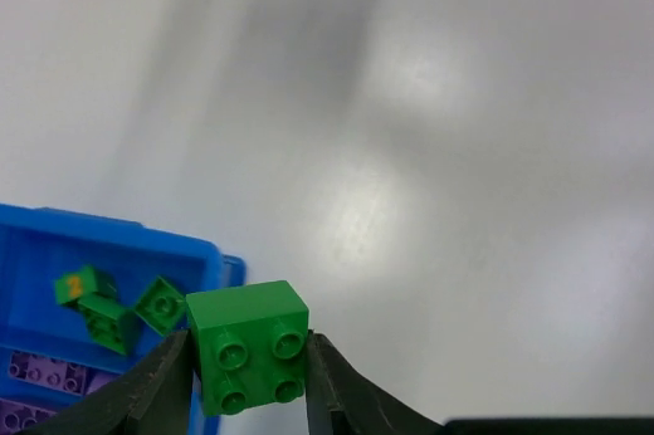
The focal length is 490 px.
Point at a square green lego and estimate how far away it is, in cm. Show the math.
Pixel: (88, 280)
Opposite edges: (55, 293), (113, 279)
Size in pixels = sqrt((113 - 55)^2 + (293 - 279)^2) = 60 px
Actual size ≈ 4.1 cm
Depth = focal length * actual size / size in pixels = 490 * 4.1 / 60 = 33.5 cm
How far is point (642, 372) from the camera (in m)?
0.318
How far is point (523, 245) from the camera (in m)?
0.331
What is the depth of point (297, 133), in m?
0.358
